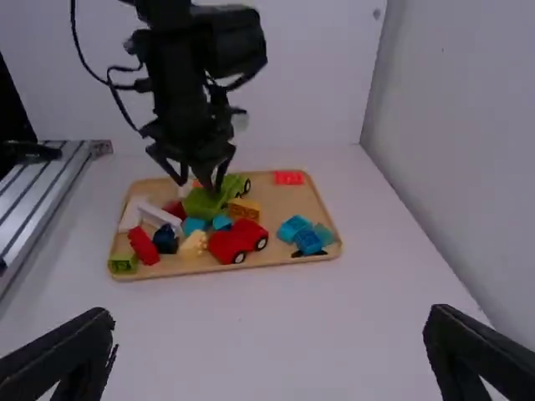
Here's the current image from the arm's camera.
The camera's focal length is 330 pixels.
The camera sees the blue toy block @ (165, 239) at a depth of 514 mm.
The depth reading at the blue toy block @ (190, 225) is 552 mm.
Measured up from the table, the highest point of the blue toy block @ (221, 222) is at 36 mm.
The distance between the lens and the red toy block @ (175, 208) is 589 mm.
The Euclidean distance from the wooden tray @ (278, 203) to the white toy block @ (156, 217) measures 232 mm.
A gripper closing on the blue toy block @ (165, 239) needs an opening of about 35 mm.
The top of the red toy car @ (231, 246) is 31 mm above the table.
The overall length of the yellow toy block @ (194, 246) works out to 48 mm.
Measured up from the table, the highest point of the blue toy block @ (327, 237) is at 23 mm.
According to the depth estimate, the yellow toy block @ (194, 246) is 510 mm from the camera.
